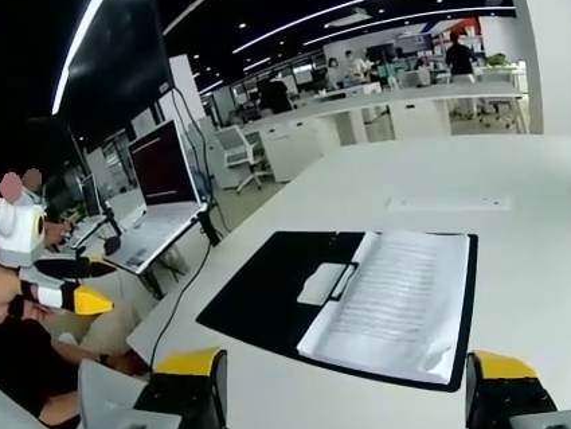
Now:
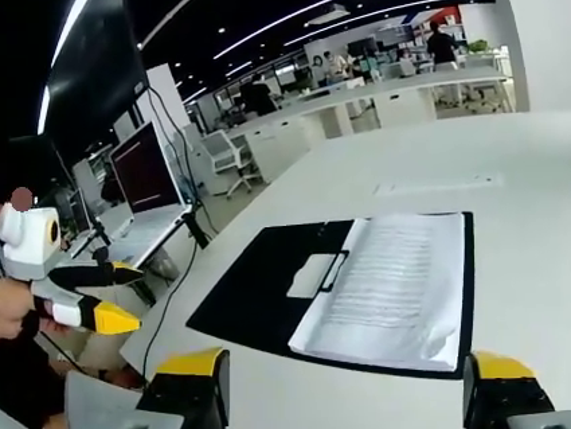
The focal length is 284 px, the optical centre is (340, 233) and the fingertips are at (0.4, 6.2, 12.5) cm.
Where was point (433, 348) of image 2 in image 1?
[431, 362]
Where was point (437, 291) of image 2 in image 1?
[438, 309]
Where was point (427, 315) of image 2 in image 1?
[427, 331]
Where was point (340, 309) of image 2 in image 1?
[347, 319]
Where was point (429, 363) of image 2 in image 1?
[426, 375]
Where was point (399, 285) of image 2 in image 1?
[404, 301]
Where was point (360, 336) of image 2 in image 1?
[365, 346]
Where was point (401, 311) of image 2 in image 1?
[403, 325]
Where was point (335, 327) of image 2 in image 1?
[341, 335]
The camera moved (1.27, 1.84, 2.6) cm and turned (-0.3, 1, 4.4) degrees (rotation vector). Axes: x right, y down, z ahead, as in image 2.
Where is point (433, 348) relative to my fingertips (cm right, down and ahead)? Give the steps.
In image 1: (431, 362)
Lens distortion: too large to triangulate
Estimated depth ≈ 28.3 cm
Right of the camera ≈ 10.2 cm
Down from the camera ≈ 12.6 cm
Offset = (right, down, depth) - fingertips = (10.2, 12.6, 28.3) - (0.4, 6.2, 12.5) = (9.8, 6.4, 15.8) cm
Between the fingers? no
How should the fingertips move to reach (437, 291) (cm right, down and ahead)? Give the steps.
In image 1: (438, 309)
Lens distortion: small
With the camera's turn undone = (438, 309) rotated by (0.3, -1, -4.4) degrees = (438, 299)
Disparity in y = 299 - 291 = 8 px, too small to triangulate
Estimated depth ≈ 35.2 cm
Right of the camera ≈ 12.7 cm
Down from the camera ≈ 7.5 cm
Offset = (right, down, depth) - fingertips = (12.7, 7.5, 35.2) - (0.4, 6.2, 12.5) = (12.3, 1.3, 22.7) cm
Between the fingers? no
